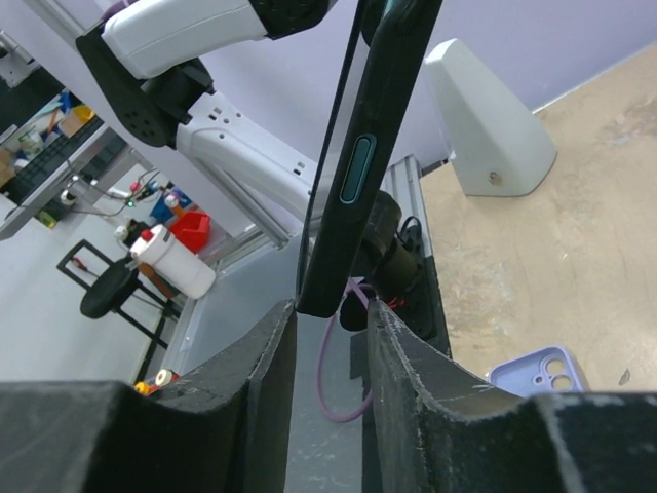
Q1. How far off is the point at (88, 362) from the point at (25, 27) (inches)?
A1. Looks like 86.3 in.

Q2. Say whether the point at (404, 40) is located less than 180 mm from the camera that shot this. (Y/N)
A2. Y

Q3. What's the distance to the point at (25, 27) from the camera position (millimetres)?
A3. 849 mm.

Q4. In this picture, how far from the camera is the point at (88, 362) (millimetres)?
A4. About 2574 mm from the camera.

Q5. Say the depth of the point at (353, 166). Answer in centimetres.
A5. Roughly 10.6 cm.

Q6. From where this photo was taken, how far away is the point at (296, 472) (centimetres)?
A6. Its depth is about 48.8 cm.

